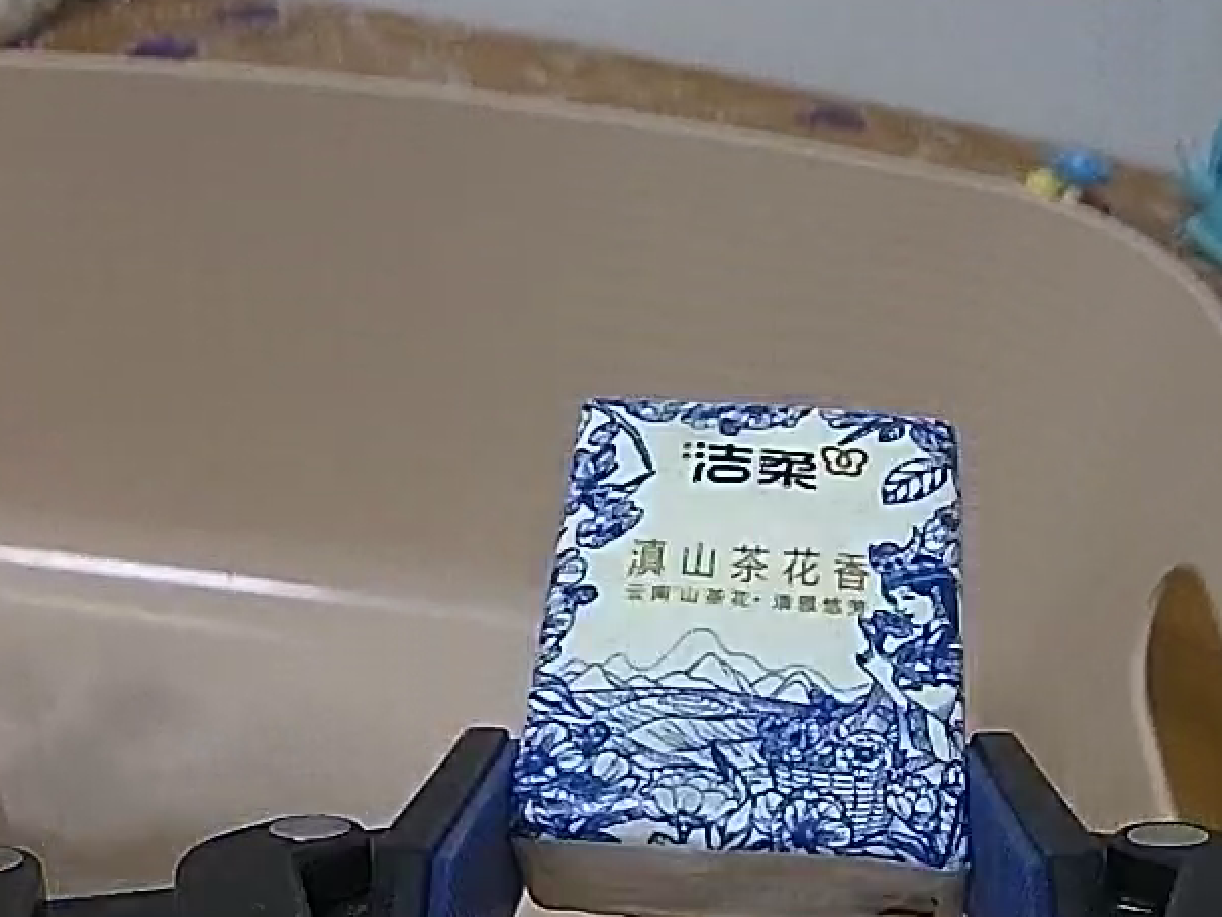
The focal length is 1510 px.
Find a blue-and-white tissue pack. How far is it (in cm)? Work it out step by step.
Location: (746, 643)
Edge pixels: (535, 659), (961, 674)
Apparent span = sqrt((961 - 535)**2 + (674 - 659)**2) = 426 px
Real span ~ 4.1 cm
Depth = focal length * real span / apparent span = 1510 * 4.1 / 426 = 14.5 cm
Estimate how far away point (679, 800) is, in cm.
13.2
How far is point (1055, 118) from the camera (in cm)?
60.6
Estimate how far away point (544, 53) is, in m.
0.598
